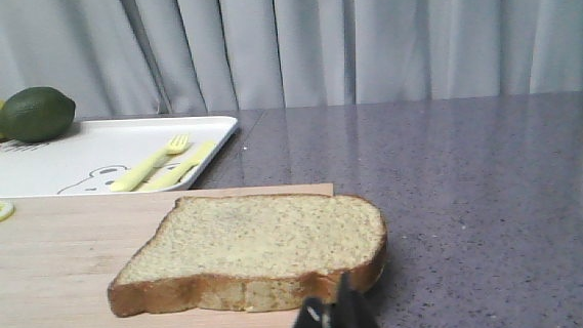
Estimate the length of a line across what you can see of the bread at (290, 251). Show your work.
Physical span ≈ 14.1 cm
Edges: (131, 257), (385, 248)
Span in the image = √((385 - 131)² + (257 - 248)²) = 254 px
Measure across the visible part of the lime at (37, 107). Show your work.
Physical span ≈ 6.7 cm
Edges: (37, 87), (37, 141)
Span in the image = 141 - 87 = 54 px
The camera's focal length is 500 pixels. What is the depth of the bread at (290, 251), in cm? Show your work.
Depth = focal length × physical span / span in the image = 500 × 14.1 / 254 = 27.8 cm
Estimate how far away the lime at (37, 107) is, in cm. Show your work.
Depth = focal length × physical span / span in the image = 500 × 6.7 / 54 = 62.0 cm
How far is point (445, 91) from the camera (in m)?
0.751
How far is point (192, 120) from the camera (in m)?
0.671
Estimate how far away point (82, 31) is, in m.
0.737
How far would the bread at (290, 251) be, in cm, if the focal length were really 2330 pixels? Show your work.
Depth = focal length × physical span / span in the image = 2330 × 14.1 / 254 = 129.3 cm
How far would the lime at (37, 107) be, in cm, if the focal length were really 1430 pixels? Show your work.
Depth = focal length × physical span / span in the image = 1430 × 6.7 / 54 = 177.4 cm
